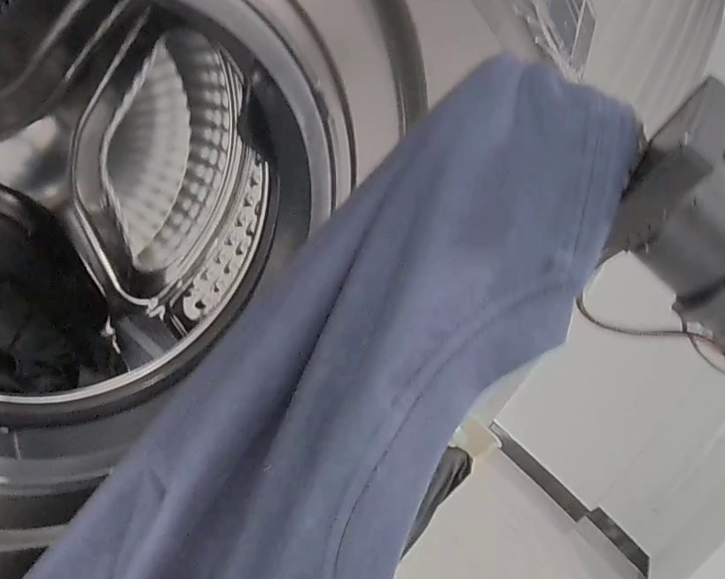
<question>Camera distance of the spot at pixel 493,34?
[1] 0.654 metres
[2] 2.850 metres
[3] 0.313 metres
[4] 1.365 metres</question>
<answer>3</answer>
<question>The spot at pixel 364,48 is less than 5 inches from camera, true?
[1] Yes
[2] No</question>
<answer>2</answer>
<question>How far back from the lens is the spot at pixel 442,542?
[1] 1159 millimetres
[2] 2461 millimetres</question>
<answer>1</answer>
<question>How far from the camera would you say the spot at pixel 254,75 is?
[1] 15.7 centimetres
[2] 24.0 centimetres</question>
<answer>2</answer>
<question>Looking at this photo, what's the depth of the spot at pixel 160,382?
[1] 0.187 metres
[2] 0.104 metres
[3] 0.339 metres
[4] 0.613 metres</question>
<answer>3</answer>
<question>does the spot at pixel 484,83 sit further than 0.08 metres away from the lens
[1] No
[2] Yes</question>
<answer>2</answer>
